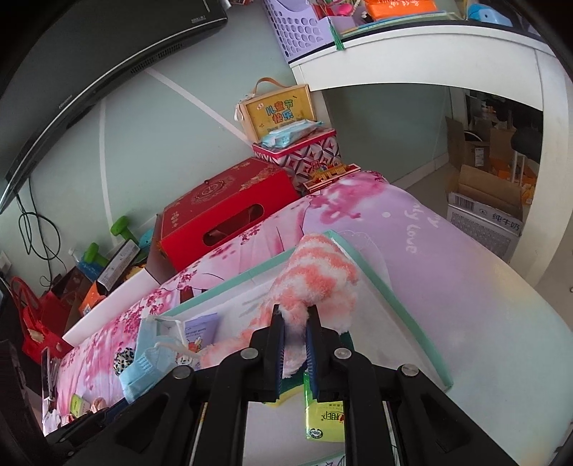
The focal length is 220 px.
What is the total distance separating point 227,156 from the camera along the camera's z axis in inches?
25.27

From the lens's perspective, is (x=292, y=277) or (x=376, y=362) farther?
(x=376, y=362)

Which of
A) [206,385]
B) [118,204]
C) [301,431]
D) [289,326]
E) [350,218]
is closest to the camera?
[206,385]

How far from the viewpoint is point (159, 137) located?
0.510m

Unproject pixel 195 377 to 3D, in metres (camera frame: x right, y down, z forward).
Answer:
(-0.034, 0.045, 0.065)

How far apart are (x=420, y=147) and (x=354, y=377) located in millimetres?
1345

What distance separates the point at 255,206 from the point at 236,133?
12.46 inches

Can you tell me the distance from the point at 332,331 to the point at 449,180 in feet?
1.819

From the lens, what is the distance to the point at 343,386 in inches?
2.52

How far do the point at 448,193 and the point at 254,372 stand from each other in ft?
1.689

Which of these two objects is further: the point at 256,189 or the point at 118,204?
the point at 118,204

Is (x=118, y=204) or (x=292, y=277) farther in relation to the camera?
(x=118, y=204)

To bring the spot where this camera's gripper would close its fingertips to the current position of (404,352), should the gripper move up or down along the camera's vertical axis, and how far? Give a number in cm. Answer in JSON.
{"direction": "down", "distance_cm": 5.5}

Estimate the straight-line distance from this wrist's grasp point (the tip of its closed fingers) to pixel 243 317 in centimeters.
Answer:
15.5

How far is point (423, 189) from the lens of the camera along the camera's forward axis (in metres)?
1.056

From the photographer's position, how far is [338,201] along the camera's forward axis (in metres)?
0.374

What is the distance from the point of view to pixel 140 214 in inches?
23.39

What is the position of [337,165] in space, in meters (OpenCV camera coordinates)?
(0.126, -0.233, 0.545)

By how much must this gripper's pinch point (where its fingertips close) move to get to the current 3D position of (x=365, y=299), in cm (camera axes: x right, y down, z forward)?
(8.0, 1.4, 9.7)

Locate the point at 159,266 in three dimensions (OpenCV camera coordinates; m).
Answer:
(-0.307, 0.032, 0.454)

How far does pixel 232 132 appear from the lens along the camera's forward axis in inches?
23.89

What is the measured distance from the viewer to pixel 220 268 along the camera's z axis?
35.0 cm

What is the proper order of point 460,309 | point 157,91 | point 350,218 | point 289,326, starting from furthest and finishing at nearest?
1. point 157,91
2. point 350,218
3. point 460,309
4. point 289,326

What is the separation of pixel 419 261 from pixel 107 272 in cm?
60.0

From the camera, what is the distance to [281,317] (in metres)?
0.107

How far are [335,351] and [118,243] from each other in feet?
2.640

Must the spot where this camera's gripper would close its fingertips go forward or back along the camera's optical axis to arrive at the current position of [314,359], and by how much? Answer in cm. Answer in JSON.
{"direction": "back", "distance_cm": 5.4}
